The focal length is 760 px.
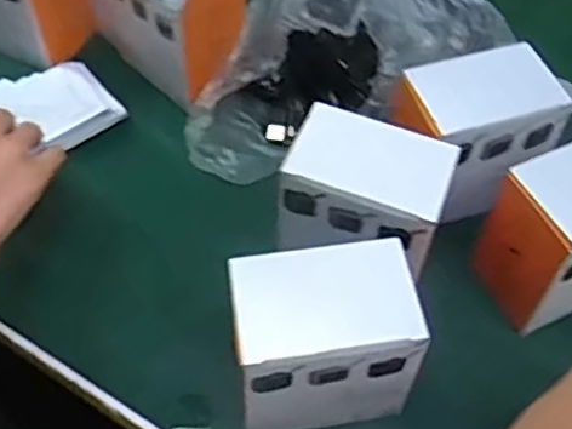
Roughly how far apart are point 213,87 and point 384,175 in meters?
0.180

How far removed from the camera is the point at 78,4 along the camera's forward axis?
2.032ft

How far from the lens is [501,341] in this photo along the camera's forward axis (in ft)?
1.680

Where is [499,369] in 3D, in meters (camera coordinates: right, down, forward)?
(0.138, 0.099, 0.498)

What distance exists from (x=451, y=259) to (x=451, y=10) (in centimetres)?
19.7

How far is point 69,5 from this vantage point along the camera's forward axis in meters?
0.612

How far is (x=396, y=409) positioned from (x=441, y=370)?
4.1 centimetres

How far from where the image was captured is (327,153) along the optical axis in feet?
1.484

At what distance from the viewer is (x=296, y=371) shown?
401 mm

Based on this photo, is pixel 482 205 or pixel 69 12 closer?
pixel 482 205

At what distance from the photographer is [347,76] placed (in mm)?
609

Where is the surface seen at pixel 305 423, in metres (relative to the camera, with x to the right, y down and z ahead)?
(0.012, 0.125, 0.470)

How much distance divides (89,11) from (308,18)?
211 mm

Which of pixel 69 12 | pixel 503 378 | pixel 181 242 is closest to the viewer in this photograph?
pixel 503 378

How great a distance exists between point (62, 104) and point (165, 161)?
90mm

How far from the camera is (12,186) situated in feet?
1.540

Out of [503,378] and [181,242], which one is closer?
[503,378]

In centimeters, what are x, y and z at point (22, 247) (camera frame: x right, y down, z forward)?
(-19.0, 2.3, 55.3)

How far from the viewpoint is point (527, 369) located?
50.0cm

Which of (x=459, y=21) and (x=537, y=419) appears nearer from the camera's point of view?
(x=537, y=419)

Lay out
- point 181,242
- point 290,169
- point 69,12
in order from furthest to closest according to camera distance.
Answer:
point 69,12 → point 181,242 → point 290,169

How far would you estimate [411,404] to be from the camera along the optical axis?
1.581ft

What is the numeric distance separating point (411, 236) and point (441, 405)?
11.5 centimetres
